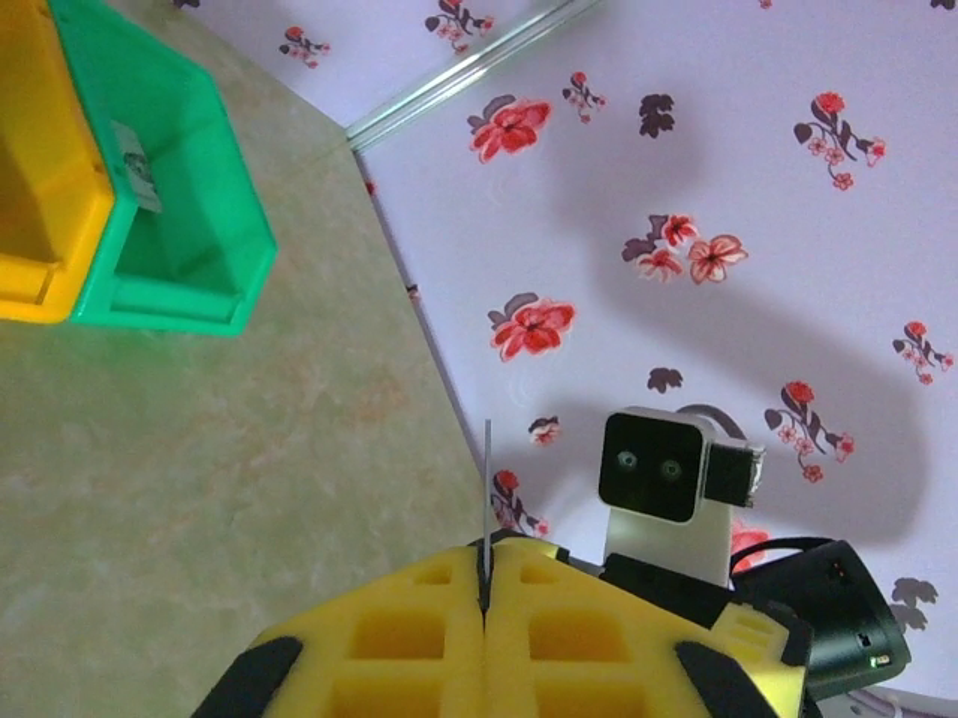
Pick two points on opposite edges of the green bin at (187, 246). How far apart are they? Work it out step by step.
True size ≈ 18.1 cm
Edge pixels: (157, 41), (176, 329)
Size in the image = √((176 - 157)² + (329 - 41)²) = 289 px
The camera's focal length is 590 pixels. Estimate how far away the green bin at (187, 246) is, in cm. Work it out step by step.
Distance from the camera = focal length · true size / size in the image = 590 · 18.1 / 289 = 37.0 cm
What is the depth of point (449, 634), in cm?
6.6
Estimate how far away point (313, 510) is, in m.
0.435
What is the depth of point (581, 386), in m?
0.762
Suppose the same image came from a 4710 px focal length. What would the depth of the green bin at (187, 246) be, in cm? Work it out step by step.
Distance from the camera = focal length · true size / size in the image = 4710 · 18.1 / 289 = 295.0 cm
